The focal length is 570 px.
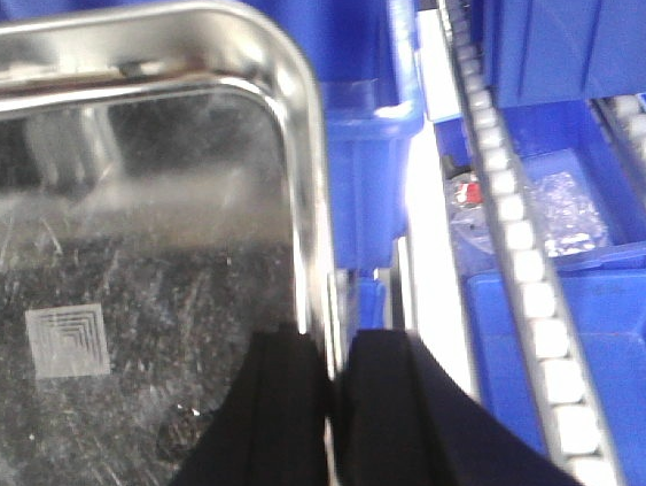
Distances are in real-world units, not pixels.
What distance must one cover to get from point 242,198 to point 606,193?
1106 millimetres

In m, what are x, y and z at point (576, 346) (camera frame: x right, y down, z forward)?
(0.186, 0.076, 0.424)

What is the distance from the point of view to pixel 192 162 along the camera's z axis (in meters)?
0.186

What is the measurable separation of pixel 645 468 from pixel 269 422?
0.935 metres

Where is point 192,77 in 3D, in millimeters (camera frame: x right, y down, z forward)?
(-44, -55, 188)

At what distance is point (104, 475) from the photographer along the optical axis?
0.164 meters

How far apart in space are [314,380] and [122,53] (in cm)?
13.5

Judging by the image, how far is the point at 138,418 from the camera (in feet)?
0.539

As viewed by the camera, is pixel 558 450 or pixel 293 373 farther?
pixel 558 450

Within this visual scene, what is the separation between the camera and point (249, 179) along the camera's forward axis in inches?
7.18

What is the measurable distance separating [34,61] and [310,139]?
0.313 ft

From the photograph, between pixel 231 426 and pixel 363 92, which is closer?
pixel 231 426

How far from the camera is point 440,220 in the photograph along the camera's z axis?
647 mm

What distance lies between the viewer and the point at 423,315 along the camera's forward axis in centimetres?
51.2

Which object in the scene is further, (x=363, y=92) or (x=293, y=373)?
(x=363, y=92)

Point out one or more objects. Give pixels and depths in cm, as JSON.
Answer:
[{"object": "silver tray", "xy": [131, 221], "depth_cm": 18.5}]

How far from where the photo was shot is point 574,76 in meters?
0.547

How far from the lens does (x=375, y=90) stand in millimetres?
687
